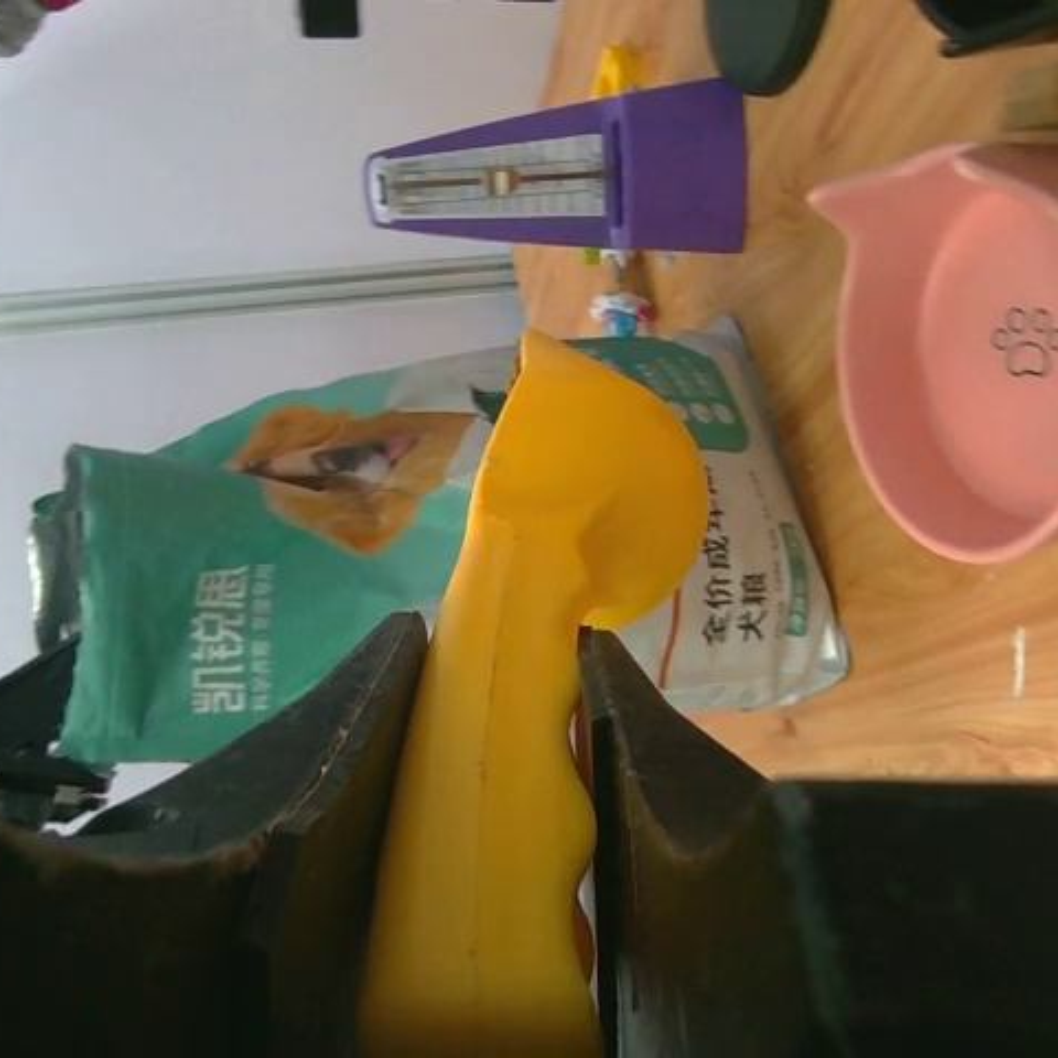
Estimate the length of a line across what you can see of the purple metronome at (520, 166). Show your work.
Real size ≈ 20.2 cm
Edges: (366, 166), (746, 166)
Size in the image = 746 - 366 = 380 px
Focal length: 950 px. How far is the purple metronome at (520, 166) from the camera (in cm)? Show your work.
Distance = focal length × real size / size in the image = 950 × 20.2 / 380 = 50.5 cm
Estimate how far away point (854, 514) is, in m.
0.456
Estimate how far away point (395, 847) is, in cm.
9.6
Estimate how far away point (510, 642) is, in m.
0.122
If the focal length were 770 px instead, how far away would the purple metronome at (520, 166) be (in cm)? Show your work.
Distance = focal length × real size / size in the image = 770 × 20.2 / 380 = 40.9 cm
